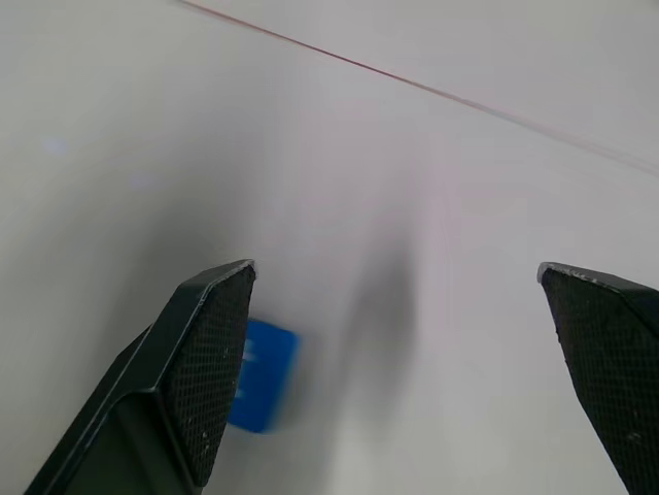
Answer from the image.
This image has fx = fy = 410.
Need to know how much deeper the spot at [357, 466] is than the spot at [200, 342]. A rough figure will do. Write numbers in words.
Six centimetres

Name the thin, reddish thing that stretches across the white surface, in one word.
Line

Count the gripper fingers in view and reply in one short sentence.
There are two gripper fingers in view.

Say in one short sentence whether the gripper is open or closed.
The gripper is open.

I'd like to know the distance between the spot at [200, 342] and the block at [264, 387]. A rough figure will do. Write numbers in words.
Six centimetres

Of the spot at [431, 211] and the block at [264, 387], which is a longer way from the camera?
The spot at [431, 211]

